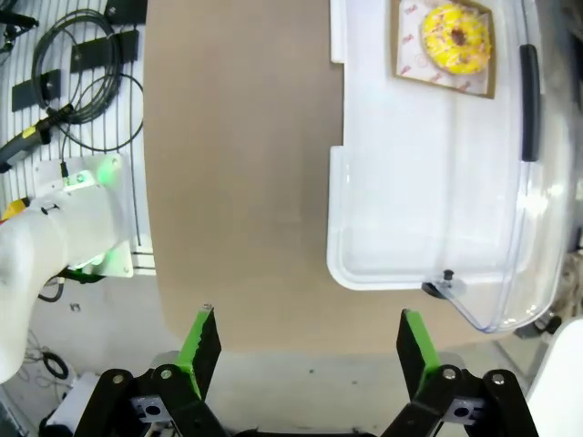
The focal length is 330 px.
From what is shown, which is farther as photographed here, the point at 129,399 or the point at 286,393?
the point at 286,393

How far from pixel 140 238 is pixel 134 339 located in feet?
4.018

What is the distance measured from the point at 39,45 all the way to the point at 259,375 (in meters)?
1.600

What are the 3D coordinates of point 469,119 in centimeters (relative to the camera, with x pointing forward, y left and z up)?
(37.4, -23.1, 14.0)

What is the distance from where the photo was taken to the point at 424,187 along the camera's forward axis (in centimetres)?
39.6

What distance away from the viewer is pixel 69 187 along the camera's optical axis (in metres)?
0.474

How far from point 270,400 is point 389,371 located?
25.29 inches

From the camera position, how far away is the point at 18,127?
515 mm

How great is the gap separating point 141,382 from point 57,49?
70.6cm

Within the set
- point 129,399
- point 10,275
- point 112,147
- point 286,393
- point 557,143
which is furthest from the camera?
point 286,393

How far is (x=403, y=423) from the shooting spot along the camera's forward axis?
0.072 metres

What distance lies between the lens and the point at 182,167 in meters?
0.401

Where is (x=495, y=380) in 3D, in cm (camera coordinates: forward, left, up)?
(8.3, -6.4, -4.9)

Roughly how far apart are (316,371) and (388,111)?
144.3cm

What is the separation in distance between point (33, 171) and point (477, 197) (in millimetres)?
813

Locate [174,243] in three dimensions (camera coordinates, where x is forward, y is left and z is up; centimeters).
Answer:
(42.7, 15.9, -2.3)

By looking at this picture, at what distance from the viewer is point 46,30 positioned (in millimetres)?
463

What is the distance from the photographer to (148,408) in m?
0.089

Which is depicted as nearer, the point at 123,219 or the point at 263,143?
the point at 263,143

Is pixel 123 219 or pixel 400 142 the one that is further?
pixel 123 219

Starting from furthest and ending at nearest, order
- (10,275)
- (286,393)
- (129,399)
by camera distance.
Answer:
(286,393)
(10,275)
(129,399)

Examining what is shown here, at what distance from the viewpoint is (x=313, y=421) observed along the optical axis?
1.630 m

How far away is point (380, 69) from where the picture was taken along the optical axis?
36.0 cm
